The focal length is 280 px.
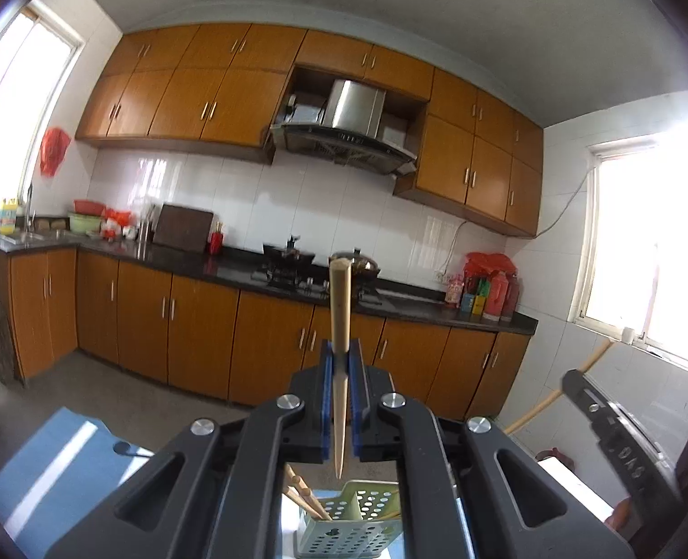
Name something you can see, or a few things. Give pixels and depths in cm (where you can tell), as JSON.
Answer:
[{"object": "wooden chopstick", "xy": [340, 328], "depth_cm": 10.5}, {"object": "pale green perforated utensil holder", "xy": [346, 534]}]

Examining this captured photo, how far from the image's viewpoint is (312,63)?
1.36 m

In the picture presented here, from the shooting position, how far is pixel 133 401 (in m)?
1.10

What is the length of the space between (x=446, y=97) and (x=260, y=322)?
1.87 meters

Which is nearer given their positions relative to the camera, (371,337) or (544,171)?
(371,337)

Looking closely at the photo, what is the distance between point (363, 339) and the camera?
4.762 ft

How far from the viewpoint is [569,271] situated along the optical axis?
1.43 metres

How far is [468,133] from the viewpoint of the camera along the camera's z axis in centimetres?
158.4

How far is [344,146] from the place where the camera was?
1.47 metres

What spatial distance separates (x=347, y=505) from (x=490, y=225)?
2198 mm

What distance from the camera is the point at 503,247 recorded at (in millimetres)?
2164

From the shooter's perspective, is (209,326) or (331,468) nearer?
(331,468)

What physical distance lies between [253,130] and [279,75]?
16.48 inches

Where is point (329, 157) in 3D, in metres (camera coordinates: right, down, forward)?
(-0.092, -0.823, 1.745)

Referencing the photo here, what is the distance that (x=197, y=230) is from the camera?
1.70 m

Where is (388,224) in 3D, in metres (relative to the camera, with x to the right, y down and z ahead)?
(0.322, -0.402, 1.976)

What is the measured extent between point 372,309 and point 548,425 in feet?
4.79

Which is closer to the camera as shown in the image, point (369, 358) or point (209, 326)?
point (209, 326)
